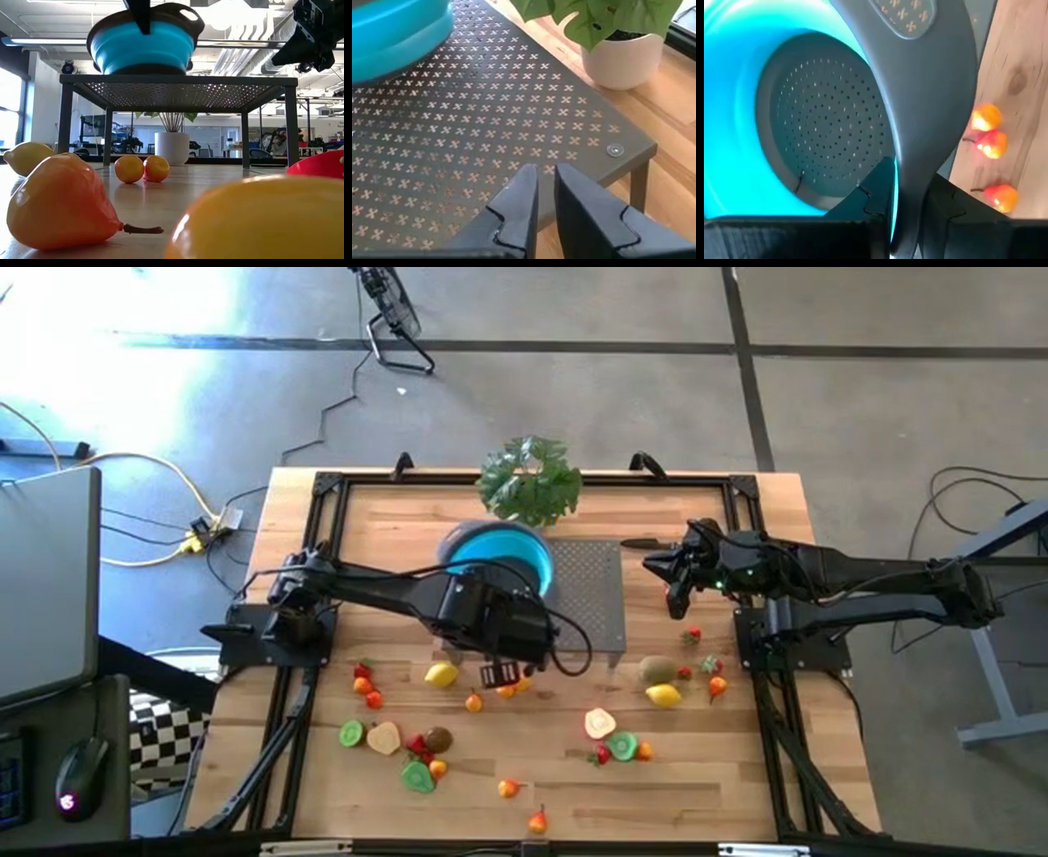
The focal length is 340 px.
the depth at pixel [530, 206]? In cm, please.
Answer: 7.6 cm
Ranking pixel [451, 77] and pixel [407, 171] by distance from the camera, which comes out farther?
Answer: pixel [451, 77]
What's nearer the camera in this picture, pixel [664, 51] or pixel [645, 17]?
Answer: pixel [645, 17]
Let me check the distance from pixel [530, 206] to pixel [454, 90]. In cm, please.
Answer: 20.0 cm
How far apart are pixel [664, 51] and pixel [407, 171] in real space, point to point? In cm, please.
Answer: 35.6 cm
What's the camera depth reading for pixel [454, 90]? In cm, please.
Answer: 26.3 cm
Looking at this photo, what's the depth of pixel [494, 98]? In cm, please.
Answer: 24.9 cm
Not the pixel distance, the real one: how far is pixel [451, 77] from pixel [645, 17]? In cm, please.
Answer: 16.0 cm
